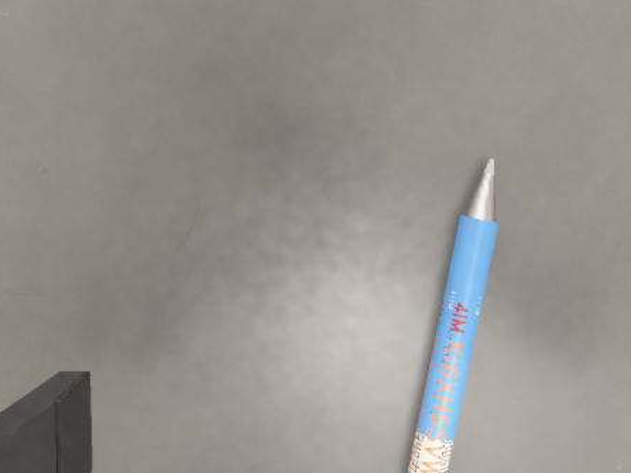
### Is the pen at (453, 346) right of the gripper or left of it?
right

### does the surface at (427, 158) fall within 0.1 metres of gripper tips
Yes

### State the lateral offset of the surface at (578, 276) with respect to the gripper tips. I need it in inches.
right by 2.1

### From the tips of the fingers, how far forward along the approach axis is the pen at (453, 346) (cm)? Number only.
3.2

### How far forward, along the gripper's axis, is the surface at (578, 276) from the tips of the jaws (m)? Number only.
0.041

